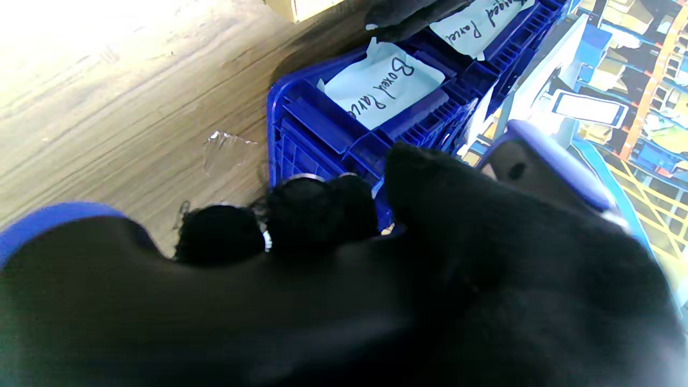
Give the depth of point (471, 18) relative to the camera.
about 39.2 cm
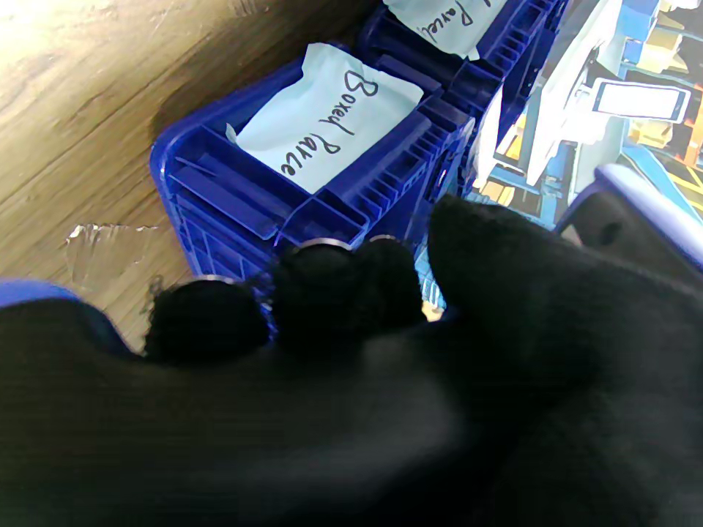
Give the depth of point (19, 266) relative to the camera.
about 23.5 cm
